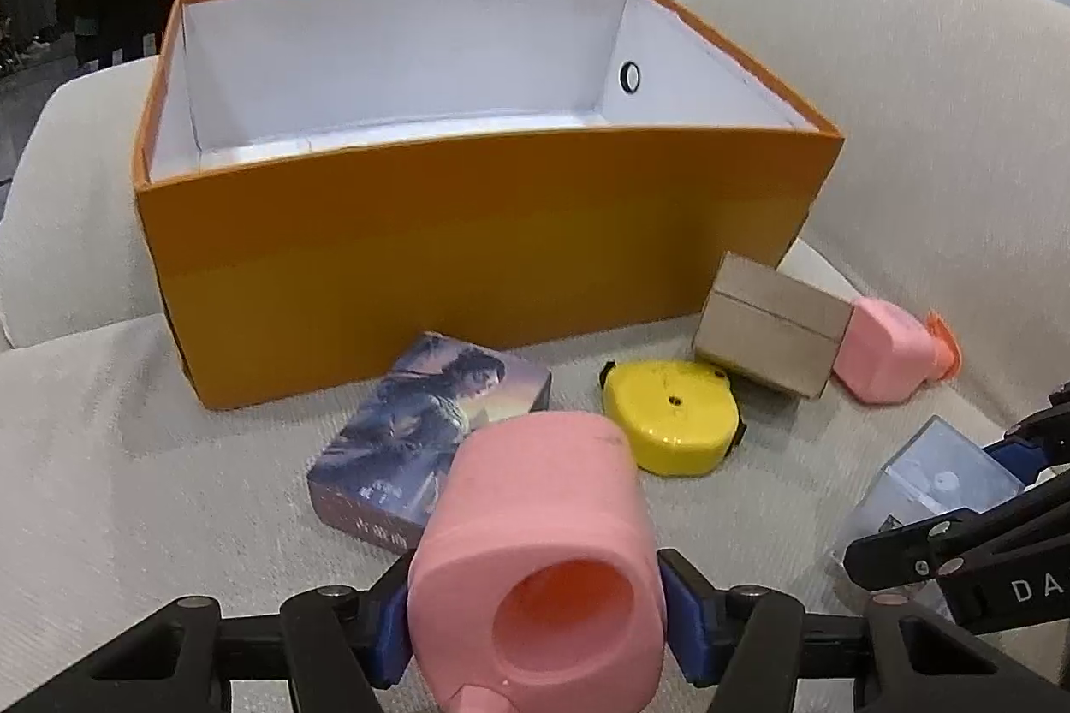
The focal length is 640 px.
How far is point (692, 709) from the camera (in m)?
0.179
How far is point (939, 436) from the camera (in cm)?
19.0
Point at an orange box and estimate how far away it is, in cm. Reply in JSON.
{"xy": [490, 154], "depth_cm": 19.6}
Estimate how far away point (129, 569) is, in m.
0.181
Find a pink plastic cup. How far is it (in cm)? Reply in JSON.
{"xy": [495, 572], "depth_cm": 10.6}
